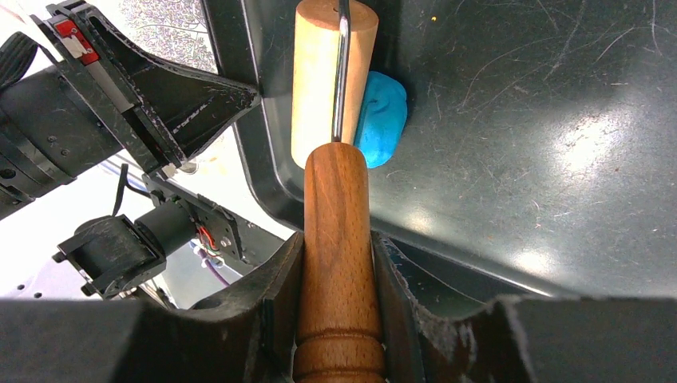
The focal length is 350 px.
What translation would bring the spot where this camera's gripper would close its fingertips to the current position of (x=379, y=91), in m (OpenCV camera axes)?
(0.022, -0.077, 0.045)

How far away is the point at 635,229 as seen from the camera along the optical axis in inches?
6.71

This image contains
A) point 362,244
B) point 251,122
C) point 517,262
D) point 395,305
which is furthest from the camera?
point 251,122

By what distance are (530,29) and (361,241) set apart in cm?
12.3

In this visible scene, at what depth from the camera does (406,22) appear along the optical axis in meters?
0.183

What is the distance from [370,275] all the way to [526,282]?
0.515 ft

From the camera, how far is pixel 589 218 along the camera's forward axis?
0.180m

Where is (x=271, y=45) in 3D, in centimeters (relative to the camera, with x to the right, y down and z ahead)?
(-5.0, -10.7, 24.6)

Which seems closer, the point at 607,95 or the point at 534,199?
the point at 607,95

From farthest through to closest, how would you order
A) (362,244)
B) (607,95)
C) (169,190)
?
(169,190), (607,95), (362,244)

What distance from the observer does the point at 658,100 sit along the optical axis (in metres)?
0.141

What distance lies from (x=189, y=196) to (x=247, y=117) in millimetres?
224

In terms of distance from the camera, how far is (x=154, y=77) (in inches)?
8.28

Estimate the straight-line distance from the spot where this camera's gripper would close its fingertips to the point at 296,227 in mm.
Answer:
174

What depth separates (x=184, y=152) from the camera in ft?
0.779

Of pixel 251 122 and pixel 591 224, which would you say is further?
pixel 251 122

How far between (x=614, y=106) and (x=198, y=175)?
399 millimetres

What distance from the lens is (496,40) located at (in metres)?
0.163

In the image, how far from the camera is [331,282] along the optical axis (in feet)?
0.366

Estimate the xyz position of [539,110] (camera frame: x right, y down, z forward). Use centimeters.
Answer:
(9.7, -4.2, 16.8)

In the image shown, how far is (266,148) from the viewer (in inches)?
12.19

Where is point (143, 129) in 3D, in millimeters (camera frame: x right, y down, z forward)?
(-123, -41, 213)

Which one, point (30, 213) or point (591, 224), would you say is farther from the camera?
point (30, 213)

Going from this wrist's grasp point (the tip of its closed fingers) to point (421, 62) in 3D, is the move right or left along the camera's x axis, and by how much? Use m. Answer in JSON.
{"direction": "right", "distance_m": 0.045}

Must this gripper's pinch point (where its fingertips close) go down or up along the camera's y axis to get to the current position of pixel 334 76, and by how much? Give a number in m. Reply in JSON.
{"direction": "up", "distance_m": 0.077}

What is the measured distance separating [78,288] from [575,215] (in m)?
0.448

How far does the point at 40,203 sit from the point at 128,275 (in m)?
0.369
